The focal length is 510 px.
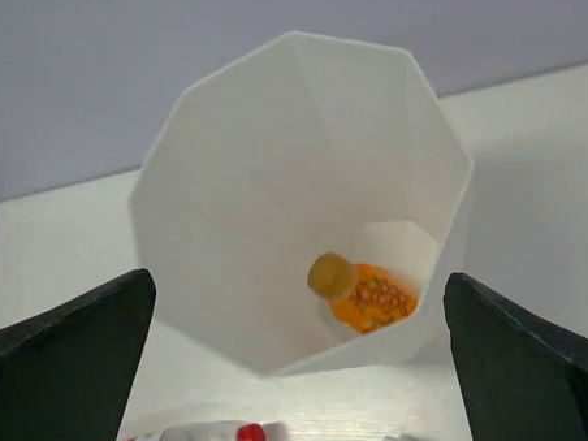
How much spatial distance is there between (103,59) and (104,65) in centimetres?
1.0

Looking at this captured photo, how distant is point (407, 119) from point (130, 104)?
385mm

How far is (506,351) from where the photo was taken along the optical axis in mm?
99

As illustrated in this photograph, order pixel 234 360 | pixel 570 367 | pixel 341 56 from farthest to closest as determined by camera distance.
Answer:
1. pixel 341 56
2. pixel 234 360
3. pixel 570 367

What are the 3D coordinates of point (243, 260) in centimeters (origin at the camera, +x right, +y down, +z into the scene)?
(-4.1, 3.3, 42.0)

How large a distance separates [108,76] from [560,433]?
57.7 centimetres

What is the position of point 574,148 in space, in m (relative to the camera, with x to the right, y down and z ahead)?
(0.295, -0.075, 0.522)

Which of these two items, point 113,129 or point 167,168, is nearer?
point 167,168

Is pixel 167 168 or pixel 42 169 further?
pixel 42 169

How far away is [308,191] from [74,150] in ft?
1.303

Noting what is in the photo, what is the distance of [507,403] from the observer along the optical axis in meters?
0.098

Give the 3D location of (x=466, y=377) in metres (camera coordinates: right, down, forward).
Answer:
(0.043, 0.040, 0.126)

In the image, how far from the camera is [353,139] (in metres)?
0.423

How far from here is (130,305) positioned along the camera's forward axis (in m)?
0.136

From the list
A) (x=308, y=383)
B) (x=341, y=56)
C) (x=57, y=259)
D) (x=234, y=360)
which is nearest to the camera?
(x=234, y=360)

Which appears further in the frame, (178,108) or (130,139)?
(130,139)

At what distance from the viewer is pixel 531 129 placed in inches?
21.56

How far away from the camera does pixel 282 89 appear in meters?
0.373

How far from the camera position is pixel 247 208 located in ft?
1.387

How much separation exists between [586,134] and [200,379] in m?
0.504

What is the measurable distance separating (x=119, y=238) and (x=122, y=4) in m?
0.346

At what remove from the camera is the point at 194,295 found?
0.342m

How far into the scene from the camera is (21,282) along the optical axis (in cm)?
76.3
